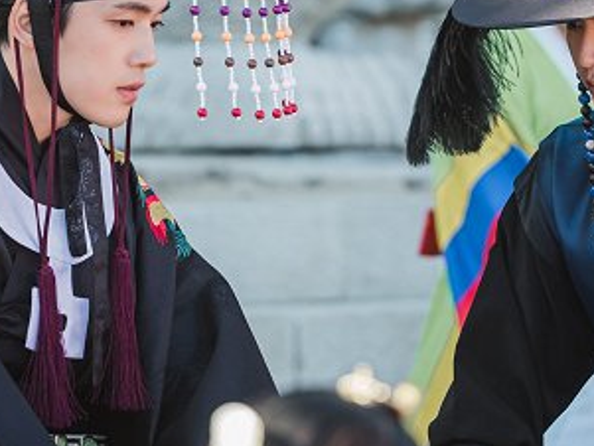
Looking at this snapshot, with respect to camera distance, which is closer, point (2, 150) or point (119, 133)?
point (2, 150)

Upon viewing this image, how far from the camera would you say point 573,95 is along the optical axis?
34.2ft

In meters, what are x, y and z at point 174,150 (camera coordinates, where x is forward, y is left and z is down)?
(12.96, 0.37, -0.22)

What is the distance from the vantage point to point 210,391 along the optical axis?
291 inches

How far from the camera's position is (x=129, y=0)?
7.20 metres

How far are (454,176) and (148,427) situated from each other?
10.5ft

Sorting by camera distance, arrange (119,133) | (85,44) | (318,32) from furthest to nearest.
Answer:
(318,32) > (119,133) > (85,44)

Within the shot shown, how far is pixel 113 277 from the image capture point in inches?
291

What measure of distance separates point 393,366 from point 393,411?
8753mm

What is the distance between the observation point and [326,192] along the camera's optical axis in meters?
13.3

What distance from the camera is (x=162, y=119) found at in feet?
42.3

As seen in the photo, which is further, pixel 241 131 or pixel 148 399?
pixel 241 131

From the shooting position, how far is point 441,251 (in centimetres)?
1092

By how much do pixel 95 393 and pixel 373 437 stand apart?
10.2 feet

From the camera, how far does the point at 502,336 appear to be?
7.58 m

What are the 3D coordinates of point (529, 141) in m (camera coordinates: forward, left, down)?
(10.36, -0.56, -0.20)

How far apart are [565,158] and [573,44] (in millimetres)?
503

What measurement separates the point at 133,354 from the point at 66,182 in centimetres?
34

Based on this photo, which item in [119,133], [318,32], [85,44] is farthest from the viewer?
[318,32]

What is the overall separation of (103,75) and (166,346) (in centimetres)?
54

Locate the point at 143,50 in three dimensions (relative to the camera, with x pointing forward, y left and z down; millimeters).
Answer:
(7229, 257, -288)

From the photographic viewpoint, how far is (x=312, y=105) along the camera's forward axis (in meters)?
13.2

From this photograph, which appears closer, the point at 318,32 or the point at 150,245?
the point at 150,245
